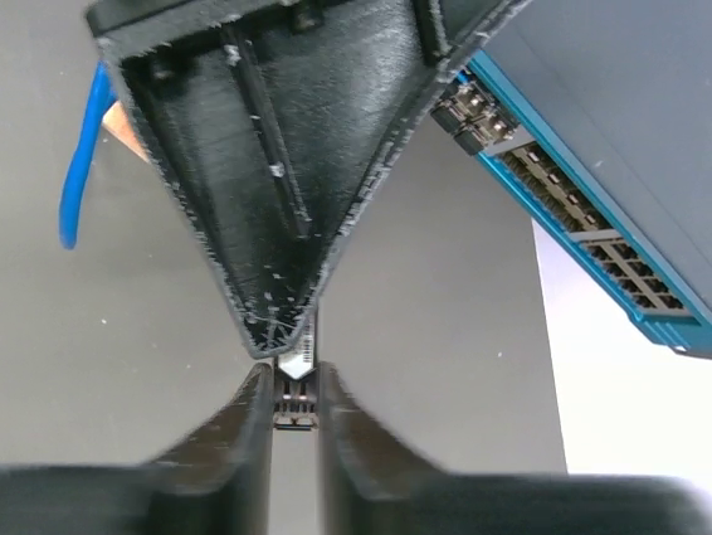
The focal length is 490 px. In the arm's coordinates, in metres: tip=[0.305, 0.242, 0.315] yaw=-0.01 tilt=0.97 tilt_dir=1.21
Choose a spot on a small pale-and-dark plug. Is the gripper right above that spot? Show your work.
Small pale-and-dark plug: pixel (296, 407)
Spot straight below the gripper: (297, 373)
Error right in the image ~ -0.001 m
Error up in the image ~ -0.010 m
Image right, in the arm's axes = (cos(yaw), sin(yaw)) = (cos(-0.01), sin(-0.01)) = (1.000, -0.010)
Image up, in the arm's axes = (-sin(yaw), cos(yaw)) = (0.010, 1.000)
Move = error right * image right + error up * image up = -0.001 * (1.000, -0.010) + (-0.010) * (0.010, 1.000) = (-0.001, -0.010) m
Goal = tip + move = (0.305, 0.242) + (-0.001, -0.010) = (0.304, 0.232) m
Distance to move = sqrt((-0.001)**2 + (-0.010)**2) = 0.010 m
Lined up (within 0.02 m)? 0.010 < 0.02, so yes
